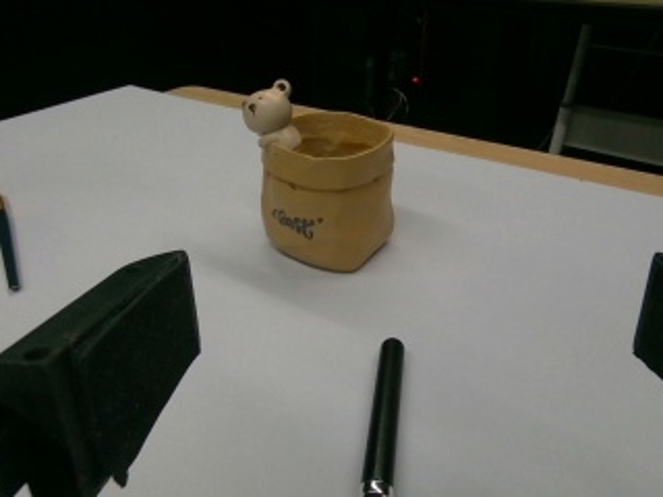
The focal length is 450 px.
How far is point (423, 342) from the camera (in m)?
0.230
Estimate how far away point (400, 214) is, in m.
0.336
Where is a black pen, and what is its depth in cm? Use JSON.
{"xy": [388, 382], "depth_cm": 19.5}
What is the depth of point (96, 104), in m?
0.558
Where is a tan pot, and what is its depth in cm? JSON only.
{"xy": [328, 208], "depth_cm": 25.0}
